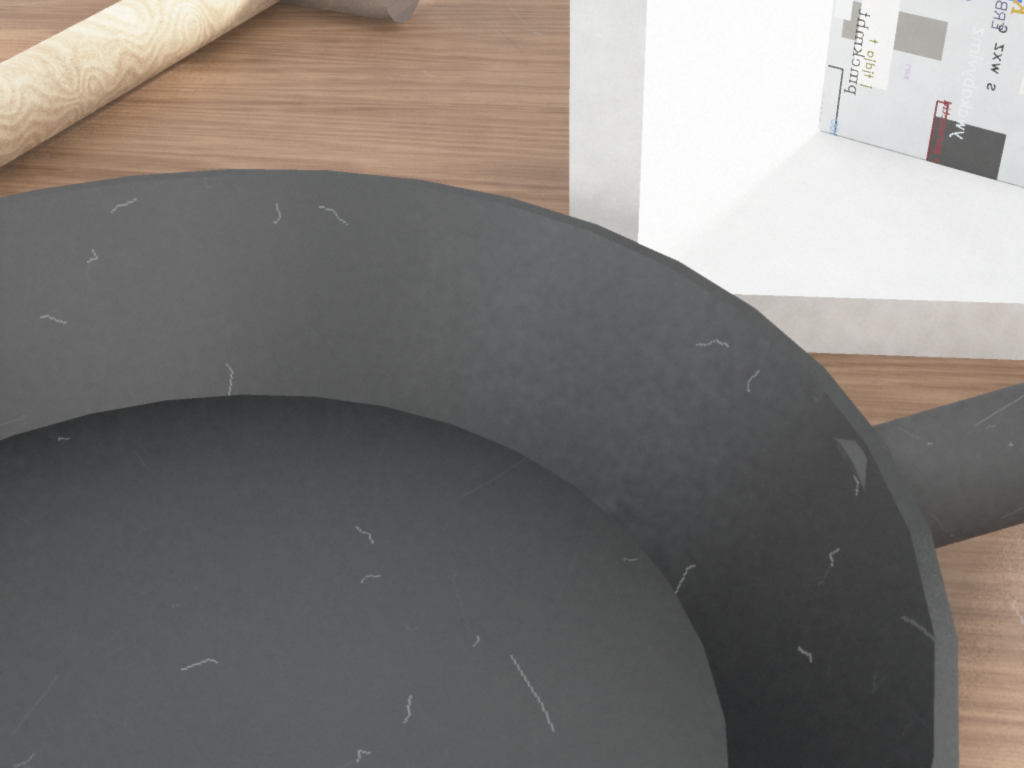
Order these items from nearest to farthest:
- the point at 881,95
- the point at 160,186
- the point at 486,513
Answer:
the point at 486,513 → the point at 160,186 → the point at 881,95

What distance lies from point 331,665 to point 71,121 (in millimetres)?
238

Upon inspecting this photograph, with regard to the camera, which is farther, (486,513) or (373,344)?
(373,344)

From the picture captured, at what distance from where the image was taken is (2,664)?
0.23 meters

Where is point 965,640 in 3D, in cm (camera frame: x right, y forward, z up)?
(8.0, 24.0, -4.5)

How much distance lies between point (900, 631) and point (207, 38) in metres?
0.34

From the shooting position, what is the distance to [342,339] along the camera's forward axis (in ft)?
0.96

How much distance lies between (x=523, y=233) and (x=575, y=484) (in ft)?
0.17

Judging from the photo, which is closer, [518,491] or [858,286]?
[518,491]

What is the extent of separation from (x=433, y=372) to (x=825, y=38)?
0.20 metres

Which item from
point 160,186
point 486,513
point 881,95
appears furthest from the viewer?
point 881,95

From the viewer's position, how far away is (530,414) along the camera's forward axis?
0.28 m

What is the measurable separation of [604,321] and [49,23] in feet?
1.01

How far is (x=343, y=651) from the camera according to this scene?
0.24 meters

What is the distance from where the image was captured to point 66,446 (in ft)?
0.93

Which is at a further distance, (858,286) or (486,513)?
(858,286)

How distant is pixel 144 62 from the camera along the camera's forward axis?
16.77 inches

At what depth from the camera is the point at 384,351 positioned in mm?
291

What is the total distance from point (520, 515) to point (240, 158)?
0.18 m

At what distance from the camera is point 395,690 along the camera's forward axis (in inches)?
9.00

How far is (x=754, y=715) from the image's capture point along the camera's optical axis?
0.21 m

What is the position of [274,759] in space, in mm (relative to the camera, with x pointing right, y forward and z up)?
(-38, 218, -60)

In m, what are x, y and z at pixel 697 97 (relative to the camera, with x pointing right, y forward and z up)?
(0.053, 0.388, 0.082)
